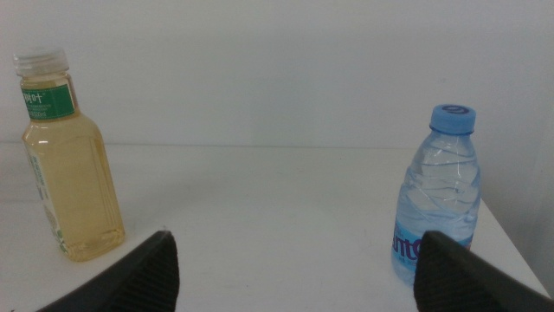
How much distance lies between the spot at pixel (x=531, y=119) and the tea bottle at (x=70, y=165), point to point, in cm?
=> About 62.1cm
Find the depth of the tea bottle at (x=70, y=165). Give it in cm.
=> About 35.4cm
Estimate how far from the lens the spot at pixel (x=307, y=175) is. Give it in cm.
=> About 55.5cm
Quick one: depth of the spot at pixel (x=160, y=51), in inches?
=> About 23.7in
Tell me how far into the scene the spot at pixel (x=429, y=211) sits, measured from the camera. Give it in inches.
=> About 12.2in
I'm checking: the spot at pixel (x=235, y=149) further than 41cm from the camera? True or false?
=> True
